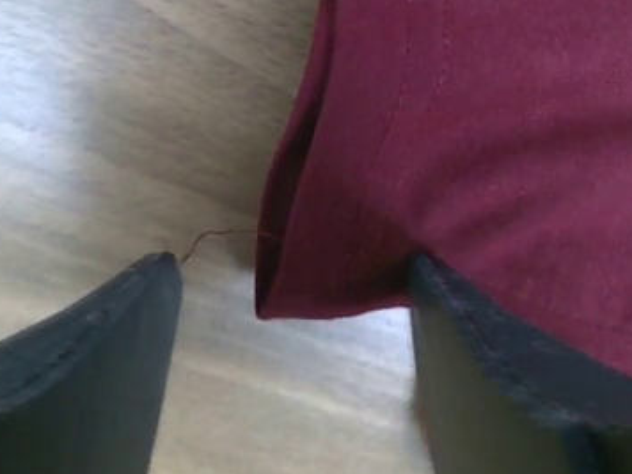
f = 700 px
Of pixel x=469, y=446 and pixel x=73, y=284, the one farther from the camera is pixel x=73, y=284.
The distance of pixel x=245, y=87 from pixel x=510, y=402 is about 86 millimeters.
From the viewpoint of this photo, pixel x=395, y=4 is 126 millimeters away.
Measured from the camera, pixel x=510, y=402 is 73 millimeters away.
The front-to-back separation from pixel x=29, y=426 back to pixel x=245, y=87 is 64 millimeters.
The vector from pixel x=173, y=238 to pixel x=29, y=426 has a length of 80 millimeters.
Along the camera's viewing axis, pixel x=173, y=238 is 150 millimeters out.
